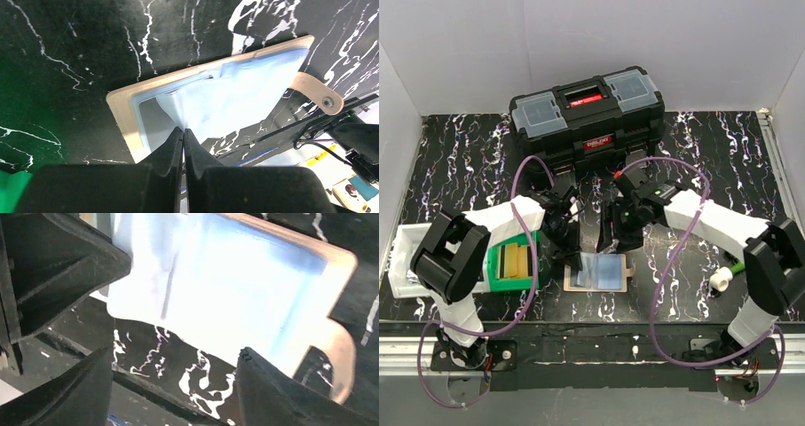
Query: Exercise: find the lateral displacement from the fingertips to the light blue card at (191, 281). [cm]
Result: Right 1.1 cm
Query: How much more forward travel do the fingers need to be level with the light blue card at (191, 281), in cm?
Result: 7.3 cm
